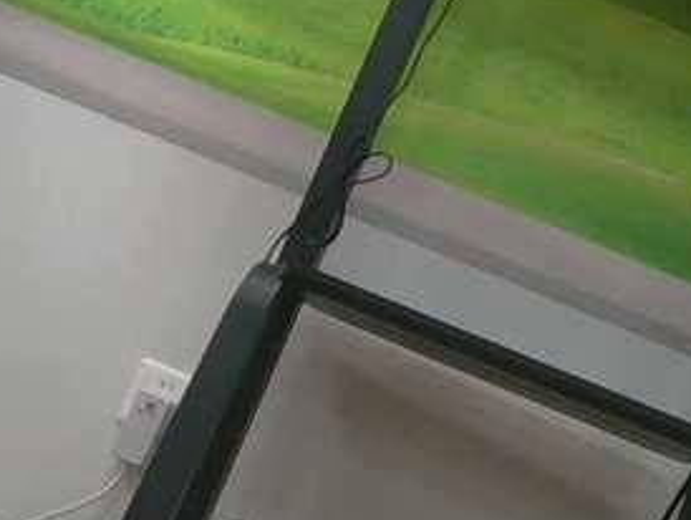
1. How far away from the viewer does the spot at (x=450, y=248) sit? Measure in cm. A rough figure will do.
122
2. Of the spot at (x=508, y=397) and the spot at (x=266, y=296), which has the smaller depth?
spot at (x=266, y=296)
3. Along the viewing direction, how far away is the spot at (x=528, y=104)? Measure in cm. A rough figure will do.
123
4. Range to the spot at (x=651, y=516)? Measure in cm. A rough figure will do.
115
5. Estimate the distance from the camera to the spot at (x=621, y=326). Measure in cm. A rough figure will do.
119
